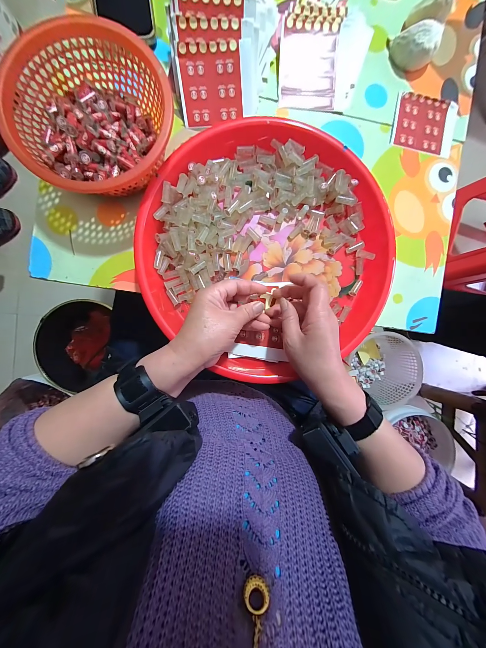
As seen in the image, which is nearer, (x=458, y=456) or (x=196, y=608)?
(x=196, y=608)

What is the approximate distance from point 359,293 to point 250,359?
0.186 meters

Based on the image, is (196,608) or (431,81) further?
(431,81)

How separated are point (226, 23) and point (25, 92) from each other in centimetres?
24.8

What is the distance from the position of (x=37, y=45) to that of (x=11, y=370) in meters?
0.988

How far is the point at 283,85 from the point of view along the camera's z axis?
319 millimetres

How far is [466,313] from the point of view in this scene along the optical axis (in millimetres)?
638

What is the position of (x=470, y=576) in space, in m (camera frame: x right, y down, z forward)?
(0.136, 0.151, 0.132)

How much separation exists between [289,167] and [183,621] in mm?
429

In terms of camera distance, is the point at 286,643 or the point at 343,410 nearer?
the point at 286,643

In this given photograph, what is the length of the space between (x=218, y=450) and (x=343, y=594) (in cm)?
12.7

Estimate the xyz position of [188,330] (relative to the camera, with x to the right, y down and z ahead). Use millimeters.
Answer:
(-57, 6, 230)

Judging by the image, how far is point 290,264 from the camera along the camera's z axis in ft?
1.047

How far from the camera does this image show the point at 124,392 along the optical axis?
218mm

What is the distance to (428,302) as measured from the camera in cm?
34.4

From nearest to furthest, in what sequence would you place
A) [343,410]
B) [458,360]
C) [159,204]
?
[343,410] → [159,204] → [458,360]

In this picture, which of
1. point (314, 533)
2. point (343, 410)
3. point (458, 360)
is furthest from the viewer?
point (458, 360)

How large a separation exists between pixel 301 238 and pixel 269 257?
5.4cm

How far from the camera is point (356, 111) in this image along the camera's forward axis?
328 mm

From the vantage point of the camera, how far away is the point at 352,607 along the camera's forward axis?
145 millimetres

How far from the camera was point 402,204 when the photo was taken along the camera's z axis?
0.334 metres

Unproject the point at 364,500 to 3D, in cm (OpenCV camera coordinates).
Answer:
(9.4, 13.6, 17.1)

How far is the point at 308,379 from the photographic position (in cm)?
24.0
